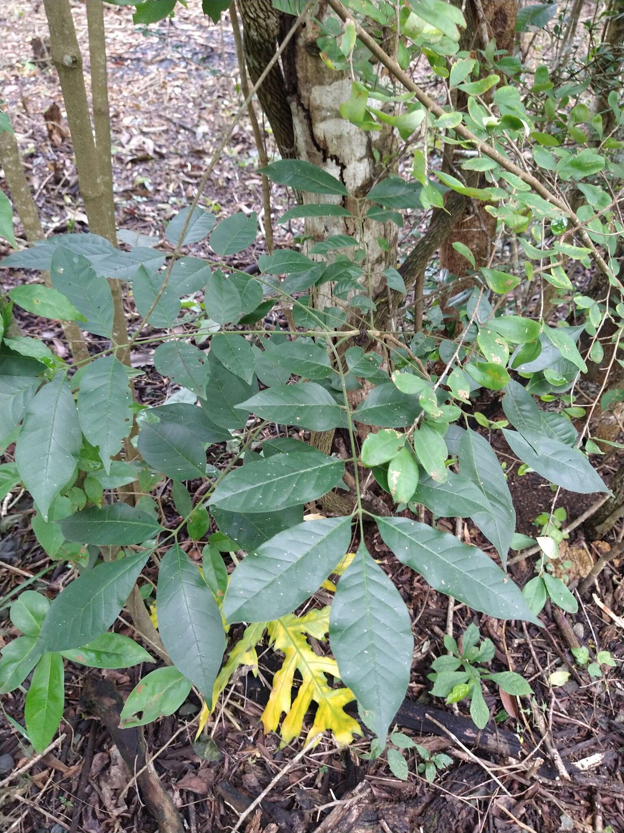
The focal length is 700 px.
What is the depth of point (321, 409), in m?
0.518
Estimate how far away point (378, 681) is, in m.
0.432
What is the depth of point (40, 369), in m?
0.501
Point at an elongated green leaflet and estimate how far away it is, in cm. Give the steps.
Position in the image: (371, 640)
Opposite edges: (361, 545), (383, 741)
Size in the image = √((383 - 361)² + (741 - 545)²) = 197 px
Physical size ≈ 12.5 cm
Depth = focal length · physical size / size in the image = 700 · 12.5 / 197 = 44.4 cm
